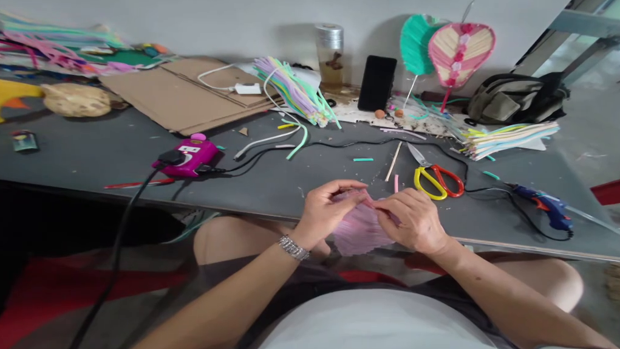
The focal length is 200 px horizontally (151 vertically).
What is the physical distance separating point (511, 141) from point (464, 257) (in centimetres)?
42.8

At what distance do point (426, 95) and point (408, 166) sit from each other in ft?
1.127

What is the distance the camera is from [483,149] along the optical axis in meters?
0.379

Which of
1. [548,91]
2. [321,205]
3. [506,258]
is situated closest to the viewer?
[321,205]

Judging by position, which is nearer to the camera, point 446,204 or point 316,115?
point 446,204

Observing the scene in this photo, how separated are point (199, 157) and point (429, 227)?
0.436 meters

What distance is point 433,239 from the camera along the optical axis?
0.226 meters

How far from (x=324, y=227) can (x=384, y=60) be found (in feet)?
1.812

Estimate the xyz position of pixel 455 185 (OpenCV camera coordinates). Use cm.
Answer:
(29.7, 2.9, 34.4)

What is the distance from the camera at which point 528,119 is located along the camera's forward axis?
417mm

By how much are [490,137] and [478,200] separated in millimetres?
209

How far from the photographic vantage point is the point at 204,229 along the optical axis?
396 millimetres

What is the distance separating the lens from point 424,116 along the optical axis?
512 millimetres

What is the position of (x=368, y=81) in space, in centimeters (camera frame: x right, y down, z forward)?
(15.6, -32.1, 51.9)

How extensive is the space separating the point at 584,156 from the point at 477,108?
1952 millimetres

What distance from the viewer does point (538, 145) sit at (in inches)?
15.57

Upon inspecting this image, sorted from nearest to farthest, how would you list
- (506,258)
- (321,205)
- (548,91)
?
1. (321,205)
2. (506,258)
3. (548,91)

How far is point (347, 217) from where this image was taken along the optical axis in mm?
311

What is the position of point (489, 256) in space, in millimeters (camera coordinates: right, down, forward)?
(416, 254, 350)

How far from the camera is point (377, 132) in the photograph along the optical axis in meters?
0.496

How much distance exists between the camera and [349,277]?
0.437m

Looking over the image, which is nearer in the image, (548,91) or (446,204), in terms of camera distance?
(446,204)

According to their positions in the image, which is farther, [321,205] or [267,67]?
[267,67]
